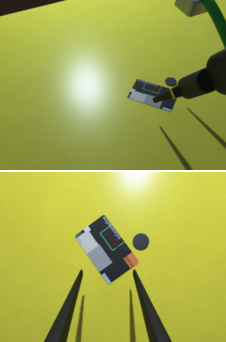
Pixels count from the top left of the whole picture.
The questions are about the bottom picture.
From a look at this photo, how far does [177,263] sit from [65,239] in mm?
163

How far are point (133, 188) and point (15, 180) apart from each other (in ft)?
0.608

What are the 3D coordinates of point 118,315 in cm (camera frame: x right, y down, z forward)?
(0.8, 7.9, 18.2)

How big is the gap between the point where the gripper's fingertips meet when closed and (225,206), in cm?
18.4

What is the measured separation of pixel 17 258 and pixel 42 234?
0.171 ft

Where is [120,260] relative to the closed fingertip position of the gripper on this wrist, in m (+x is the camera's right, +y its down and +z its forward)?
(0.016, -0.013, 0.026)

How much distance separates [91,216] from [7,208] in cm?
13.4

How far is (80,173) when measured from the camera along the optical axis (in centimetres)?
20.4

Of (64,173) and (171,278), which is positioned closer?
(171,278)

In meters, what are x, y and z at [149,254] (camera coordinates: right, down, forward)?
(0.051, -0.004, 0.186)

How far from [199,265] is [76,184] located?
21.2cm

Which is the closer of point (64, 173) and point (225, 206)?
point (225, 206)

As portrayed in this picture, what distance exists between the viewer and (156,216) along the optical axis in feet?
0.622

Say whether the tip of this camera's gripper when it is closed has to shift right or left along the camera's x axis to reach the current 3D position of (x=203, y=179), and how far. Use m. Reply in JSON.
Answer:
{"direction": "right", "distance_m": 0.134}

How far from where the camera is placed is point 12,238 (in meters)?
0.204

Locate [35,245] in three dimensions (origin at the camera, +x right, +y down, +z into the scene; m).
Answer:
(-0.116, -0.018, 0.200)

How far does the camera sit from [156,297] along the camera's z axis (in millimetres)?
180

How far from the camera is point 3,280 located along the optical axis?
19.9 centimetres

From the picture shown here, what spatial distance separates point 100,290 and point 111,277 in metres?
0.023

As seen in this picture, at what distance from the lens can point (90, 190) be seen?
7.89 inches

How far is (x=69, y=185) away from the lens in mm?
204

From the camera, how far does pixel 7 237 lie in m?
0.205

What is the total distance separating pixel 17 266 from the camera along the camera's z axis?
0.199 meters
